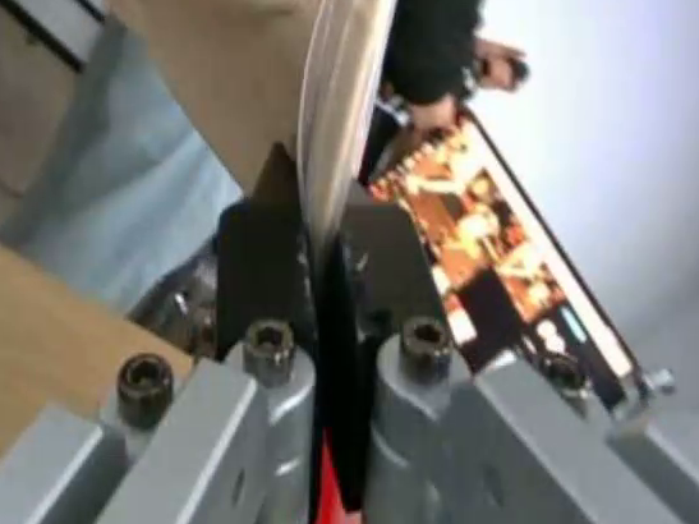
(1) When you look at this picture and think about how far things are from the camera, which would you say is nearer, pixel (651,102) or pixel (460,427)?
[A] pixel (651,102)
[B] pixel (460,427)
Solution: [B] pixel (460,427)
(2) Estimate depth: pixel (215,95).
[A] 0.06 meters
[B] 0.17 meters
[C] 0.29 meters
[D] 0.10 meters
Solution: [B] 0.17 meters
(3) What is the distance between the camera and pixel (556,30)?
[A] 3.37 meters
[B] 10.33 meters
[C] 4.89 meters
[D] 7.11 meters
Solution: [A] 3.37 meters
(4) Estimate the camera's range to pixel (456,231).
[A] 1.66 meters
[B] 2.96 meters
Solution: [A] 1.66 meters
